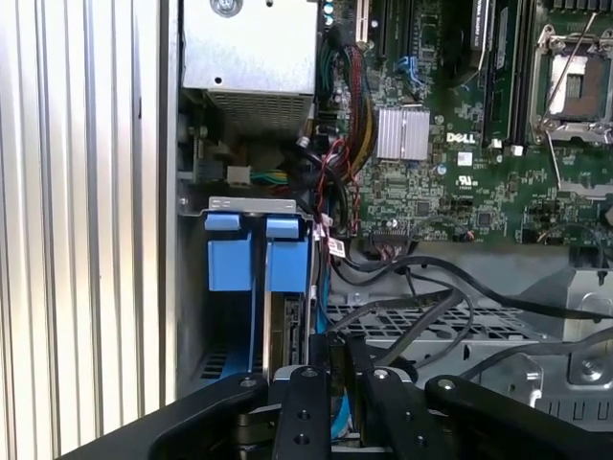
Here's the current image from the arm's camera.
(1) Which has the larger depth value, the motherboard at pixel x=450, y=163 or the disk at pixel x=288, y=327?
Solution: the motherboard
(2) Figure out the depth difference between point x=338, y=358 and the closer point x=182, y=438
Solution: 2.0in
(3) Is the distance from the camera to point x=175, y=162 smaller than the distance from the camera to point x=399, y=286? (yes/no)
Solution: yes
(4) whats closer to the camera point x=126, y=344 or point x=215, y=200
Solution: point x=215, y=200
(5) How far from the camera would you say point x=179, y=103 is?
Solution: 7.0in
